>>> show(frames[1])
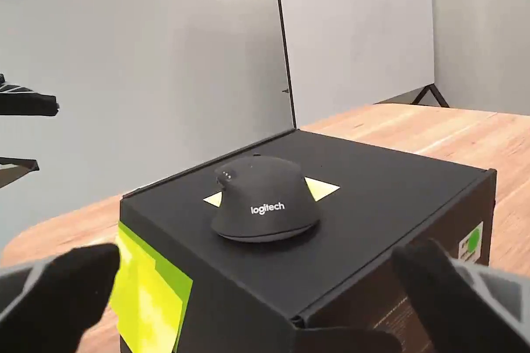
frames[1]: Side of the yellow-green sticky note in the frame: left.
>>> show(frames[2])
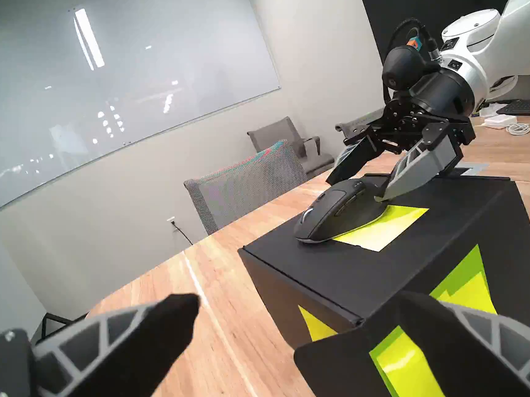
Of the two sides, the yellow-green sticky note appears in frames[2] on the right.
